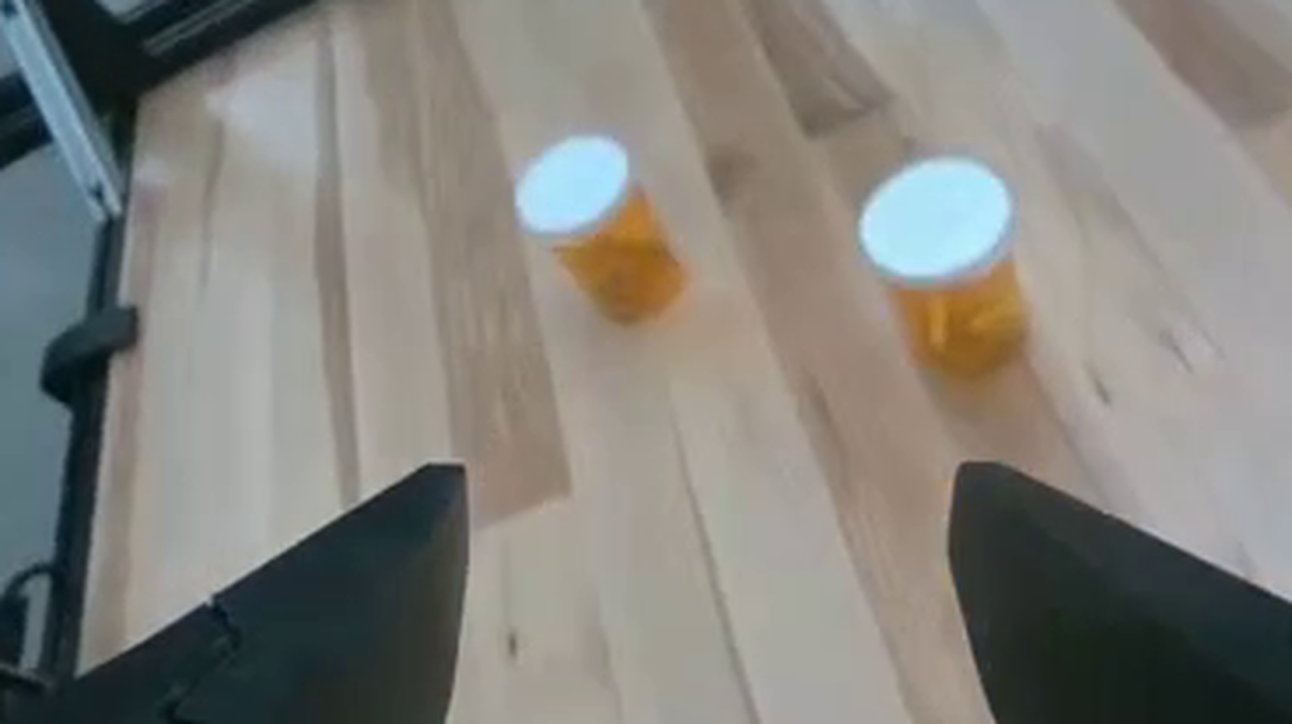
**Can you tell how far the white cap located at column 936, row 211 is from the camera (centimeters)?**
34.6

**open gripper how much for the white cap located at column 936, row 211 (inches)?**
1.8

